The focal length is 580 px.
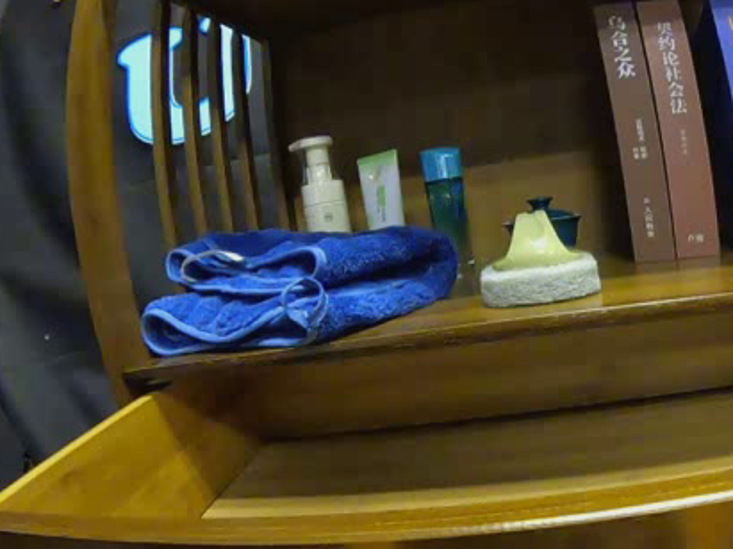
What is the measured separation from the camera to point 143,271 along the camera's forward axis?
3.618ft

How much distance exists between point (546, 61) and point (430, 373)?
42.1 cm

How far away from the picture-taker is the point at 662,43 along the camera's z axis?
1.353 feet

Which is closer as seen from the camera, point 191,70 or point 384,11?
point 191,70

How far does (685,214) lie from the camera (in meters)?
0.424

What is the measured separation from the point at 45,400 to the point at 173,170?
41.59 inches

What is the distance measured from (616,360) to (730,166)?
216 millimetres

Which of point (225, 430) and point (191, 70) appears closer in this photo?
point (225, 430)

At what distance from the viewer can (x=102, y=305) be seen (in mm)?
362

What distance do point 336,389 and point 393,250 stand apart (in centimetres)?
14.6

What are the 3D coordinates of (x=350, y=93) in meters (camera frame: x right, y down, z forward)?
(-0.031, -0.245, 0.668)

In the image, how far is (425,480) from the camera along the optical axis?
0.357 m

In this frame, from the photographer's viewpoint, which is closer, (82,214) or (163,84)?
(82,214)

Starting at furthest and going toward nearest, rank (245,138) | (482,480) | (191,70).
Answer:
(245,138), (191,70), (482,480)

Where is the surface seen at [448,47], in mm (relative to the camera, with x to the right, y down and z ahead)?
(74, -304, 628)

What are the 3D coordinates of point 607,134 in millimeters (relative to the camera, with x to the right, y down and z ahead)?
(249, -185, 587)

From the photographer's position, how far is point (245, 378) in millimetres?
476

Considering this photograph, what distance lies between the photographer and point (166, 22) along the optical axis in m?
0.464

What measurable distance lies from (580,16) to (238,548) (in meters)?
0.665

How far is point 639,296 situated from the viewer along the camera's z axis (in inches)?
11.52

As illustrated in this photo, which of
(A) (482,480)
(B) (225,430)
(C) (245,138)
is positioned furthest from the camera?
(C) (245,138)

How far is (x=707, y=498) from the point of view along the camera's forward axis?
0.100 meters

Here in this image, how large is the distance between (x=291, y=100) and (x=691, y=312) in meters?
0.568
